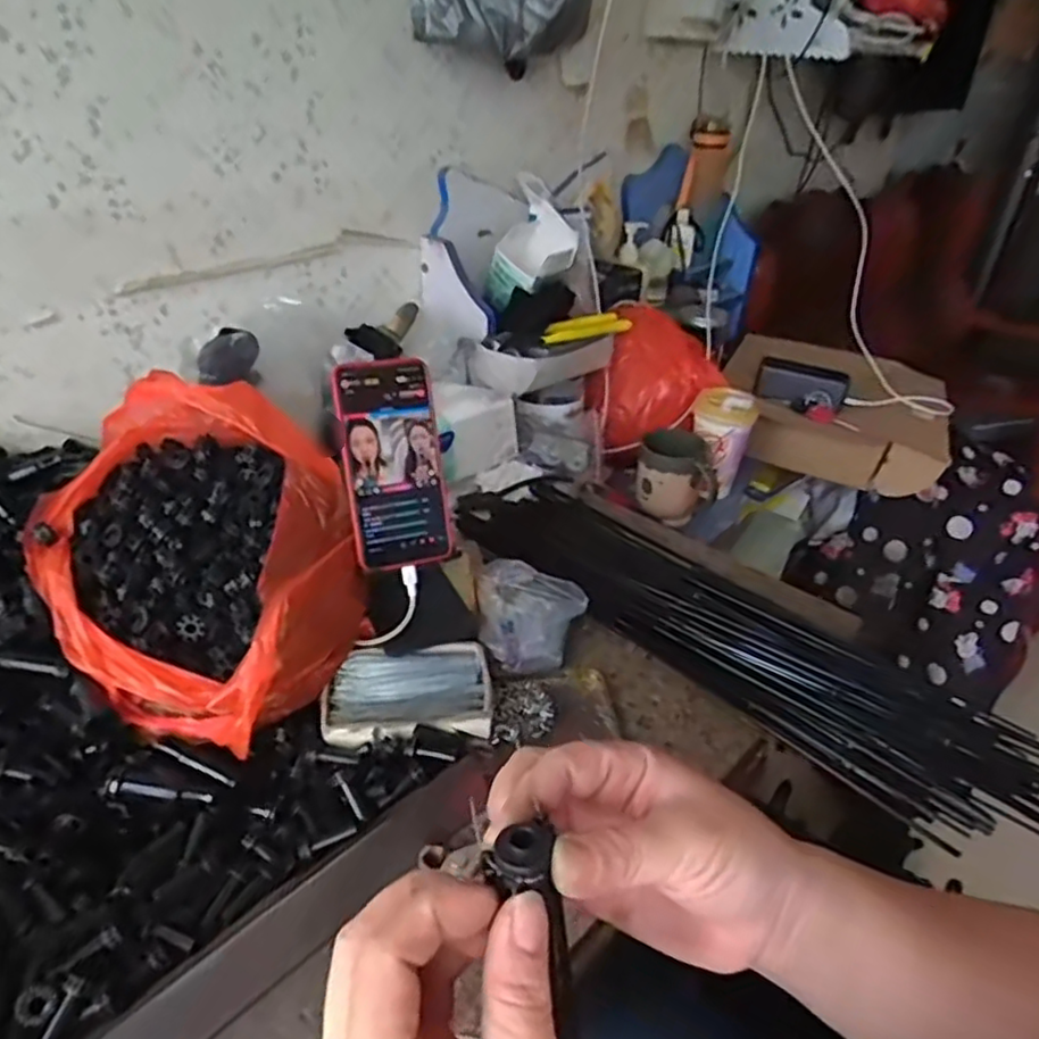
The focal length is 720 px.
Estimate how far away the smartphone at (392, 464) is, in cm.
57.3
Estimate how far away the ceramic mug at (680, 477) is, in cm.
92.7
